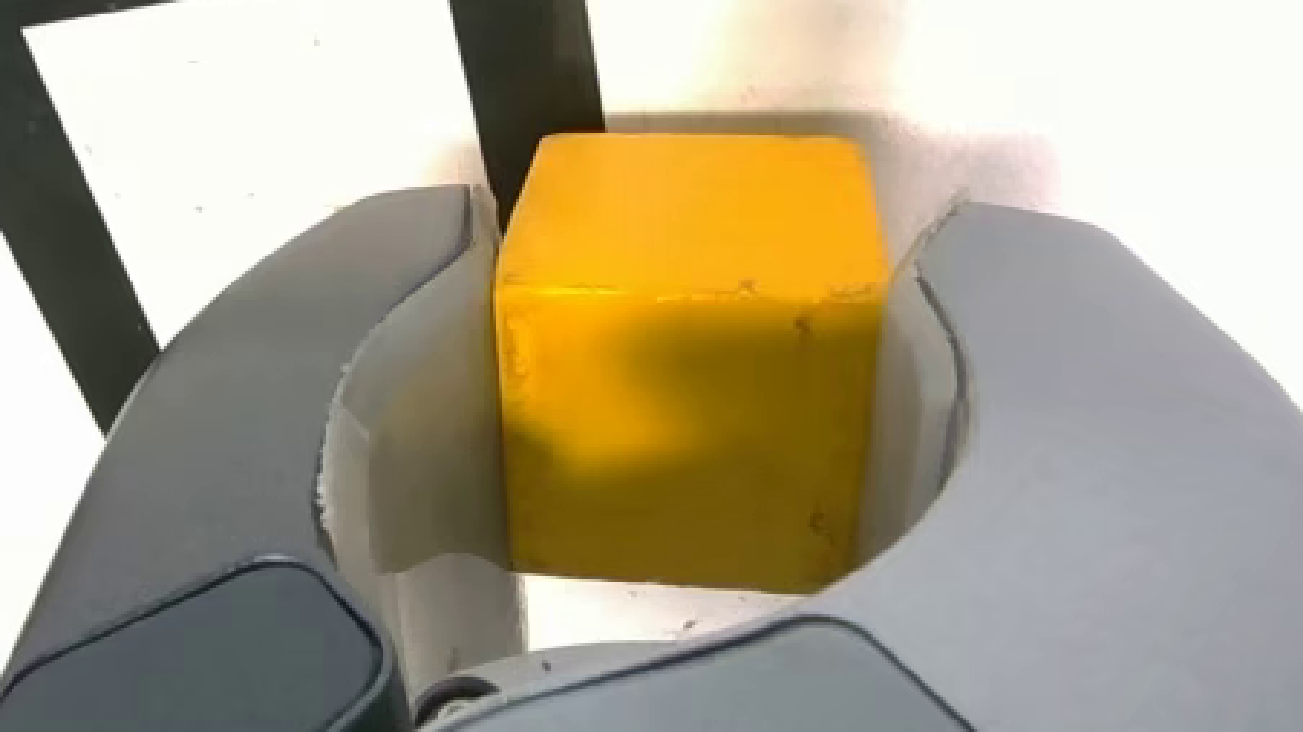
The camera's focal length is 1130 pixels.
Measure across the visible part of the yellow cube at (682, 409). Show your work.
Actual size ≈ 5.4 cm
Opposite edges: (671, 582), (702, 133)
Size in the image = √((702 - 671)² + (582 - 133)²) = 450 px
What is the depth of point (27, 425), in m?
0.20
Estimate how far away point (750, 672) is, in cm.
6.1
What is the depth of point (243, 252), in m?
0.18
